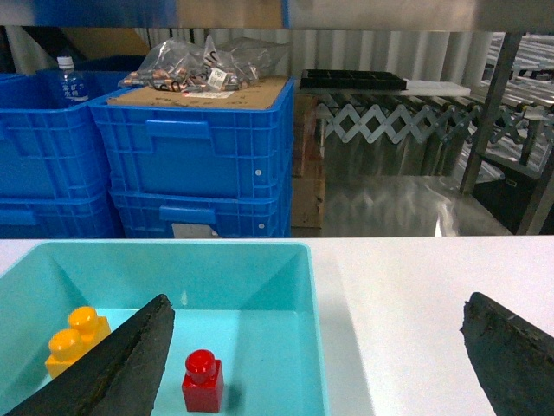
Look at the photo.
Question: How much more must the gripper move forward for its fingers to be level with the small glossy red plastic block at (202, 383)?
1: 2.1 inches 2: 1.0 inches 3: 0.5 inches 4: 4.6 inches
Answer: 4

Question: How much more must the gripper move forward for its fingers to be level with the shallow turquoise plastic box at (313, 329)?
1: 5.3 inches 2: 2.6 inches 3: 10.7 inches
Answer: 1

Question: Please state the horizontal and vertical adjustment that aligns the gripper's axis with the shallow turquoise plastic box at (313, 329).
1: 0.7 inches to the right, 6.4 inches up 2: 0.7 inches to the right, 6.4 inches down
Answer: 2

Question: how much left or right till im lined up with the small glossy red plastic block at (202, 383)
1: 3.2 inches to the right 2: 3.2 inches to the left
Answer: 2

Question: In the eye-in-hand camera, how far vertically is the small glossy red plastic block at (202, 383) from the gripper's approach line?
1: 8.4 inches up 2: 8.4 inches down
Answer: 2

